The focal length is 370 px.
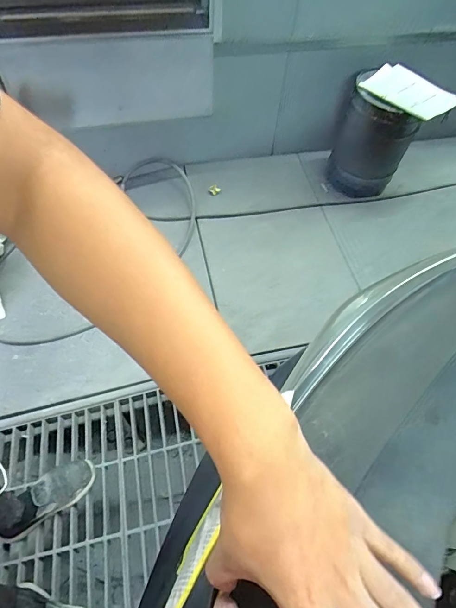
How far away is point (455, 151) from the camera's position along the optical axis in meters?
1.809

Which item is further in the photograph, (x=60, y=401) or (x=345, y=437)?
(x=60, y=401)

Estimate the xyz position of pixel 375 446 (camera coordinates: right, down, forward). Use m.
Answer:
(0.121, 0.117, 0.302)

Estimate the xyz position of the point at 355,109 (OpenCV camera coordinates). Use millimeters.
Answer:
(480, -734, 1387)

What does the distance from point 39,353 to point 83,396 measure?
0.758 ft

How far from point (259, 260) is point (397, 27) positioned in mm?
915

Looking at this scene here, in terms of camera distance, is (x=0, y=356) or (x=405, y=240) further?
(x=405, y=240)

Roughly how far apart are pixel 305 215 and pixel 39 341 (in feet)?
3.513

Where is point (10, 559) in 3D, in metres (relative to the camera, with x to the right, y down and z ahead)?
(-0.546, 0.641, 0.921)

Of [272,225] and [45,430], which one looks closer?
[45,430]

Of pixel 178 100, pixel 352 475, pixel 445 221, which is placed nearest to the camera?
pixel 352 475

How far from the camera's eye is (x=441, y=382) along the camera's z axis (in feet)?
1.049

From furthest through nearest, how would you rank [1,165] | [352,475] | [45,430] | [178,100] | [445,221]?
[445,221]
[178,100]
[45,430]
[352,475]
[1,165]

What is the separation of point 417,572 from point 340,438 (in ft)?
0.318

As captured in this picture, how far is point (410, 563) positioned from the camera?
9.83 inches

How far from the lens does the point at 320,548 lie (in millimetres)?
220

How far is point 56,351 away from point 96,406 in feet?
0.807

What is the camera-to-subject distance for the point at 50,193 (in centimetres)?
21.9

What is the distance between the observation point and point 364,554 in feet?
0.772

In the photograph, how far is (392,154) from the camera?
1.324 meters

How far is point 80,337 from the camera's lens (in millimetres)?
1199

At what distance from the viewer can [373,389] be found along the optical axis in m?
0.318

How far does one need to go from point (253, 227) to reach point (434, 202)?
82.4 cm
